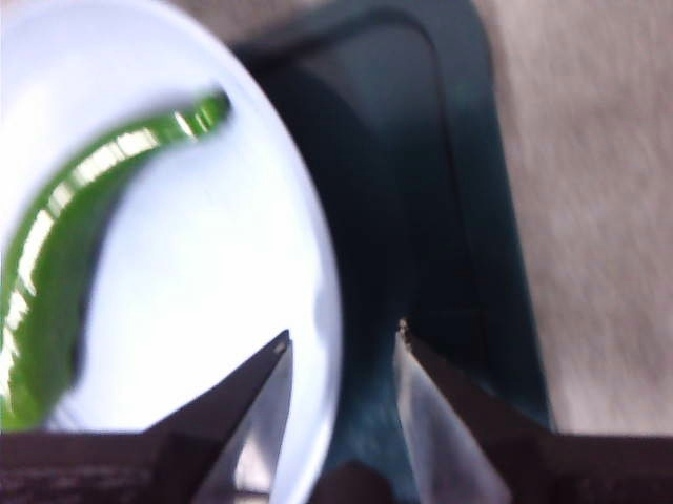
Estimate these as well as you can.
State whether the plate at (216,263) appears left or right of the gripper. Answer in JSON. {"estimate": "left"}
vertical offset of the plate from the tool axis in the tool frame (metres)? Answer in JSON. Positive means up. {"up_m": 0.009}
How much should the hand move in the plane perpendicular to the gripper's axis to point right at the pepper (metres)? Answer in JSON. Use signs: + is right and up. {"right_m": -0.107, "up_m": 0.009}
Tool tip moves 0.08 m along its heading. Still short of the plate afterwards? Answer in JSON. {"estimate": false}
